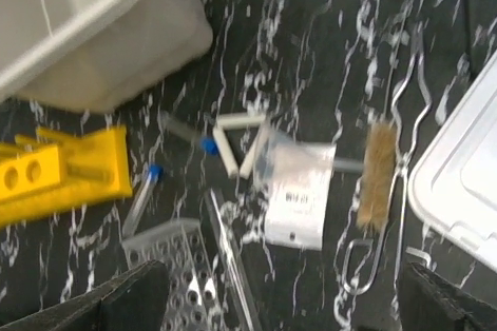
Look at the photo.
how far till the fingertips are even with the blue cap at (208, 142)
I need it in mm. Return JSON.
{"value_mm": 274}
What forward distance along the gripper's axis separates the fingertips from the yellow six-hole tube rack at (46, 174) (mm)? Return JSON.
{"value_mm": 230}
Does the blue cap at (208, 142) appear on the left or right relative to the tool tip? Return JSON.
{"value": "left"}
